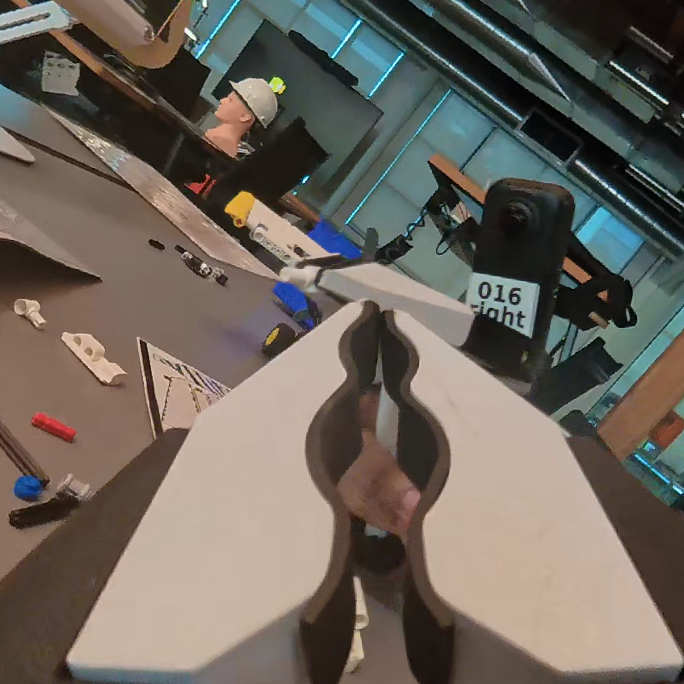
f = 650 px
In this picture, how far from the camera is the black axle at (14,447)? In centimeters, please. Tell me briefly.
Somewhere near 22.0 cm.
Which of the spot at (119,308) and the spot at (48,387) is at the greater distance from the camera? Tell me briefly.
The spot at (119,308).
Which object, the spot at (682,357) or the spot at (547,560), has more distance to the camera? Tell me briefly.
Probably the spot at (682,357).
From the spot at (48,387), how far is the black axle at (14,447)? In centimeters, please. Answer in a sentence.
I get 5.8 cm.
what depth is the spot at (62,0) at
In centimeters, please. Answer in a sentence.
It's 46.5 cm away.
I'd like to know the distance between the spot at (547,560) and the spot at (62,0). In centimeters, please. Answer in a sentence.
I'd say 51.0 cm.
